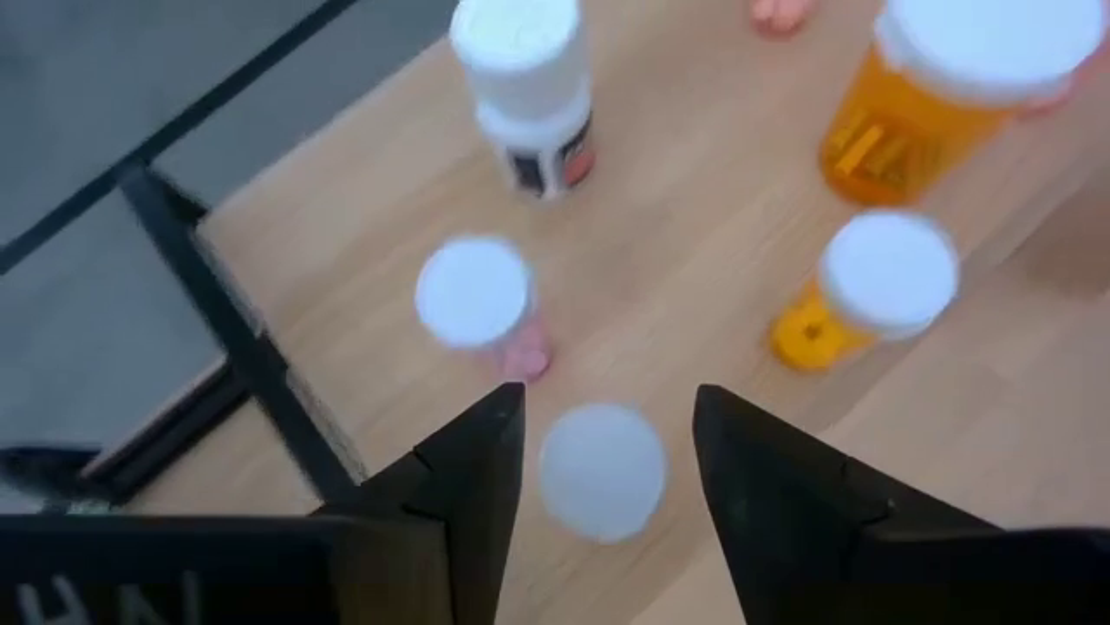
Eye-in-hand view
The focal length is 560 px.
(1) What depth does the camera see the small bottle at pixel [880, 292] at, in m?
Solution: ~0.118 meters
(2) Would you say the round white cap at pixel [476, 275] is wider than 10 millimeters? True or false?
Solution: true
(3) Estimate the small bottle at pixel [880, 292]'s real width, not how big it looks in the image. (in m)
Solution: ~0.025 meters
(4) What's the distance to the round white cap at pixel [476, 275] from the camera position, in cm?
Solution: ~13.3 centimeters
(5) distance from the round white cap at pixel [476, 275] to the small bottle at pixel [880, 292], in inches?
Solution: ~3.5 inches
